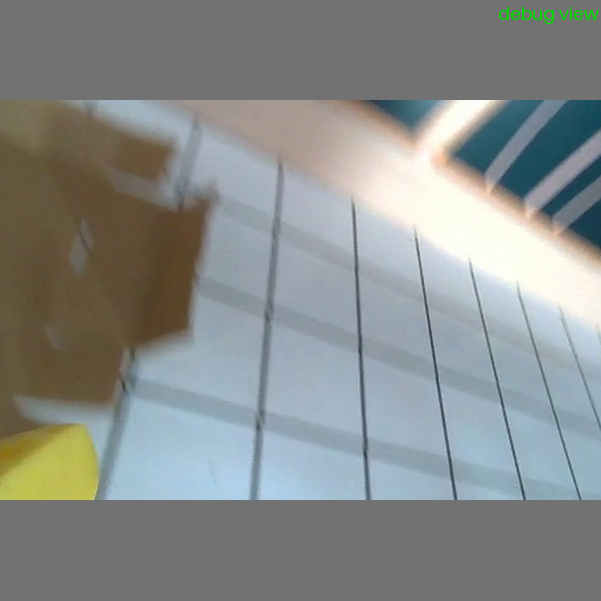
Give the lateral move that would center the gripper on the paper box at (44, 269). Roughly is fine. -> Maybe 21 cm left.
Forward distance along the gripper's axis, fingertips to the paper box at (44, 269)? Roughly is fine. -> 25 cm.
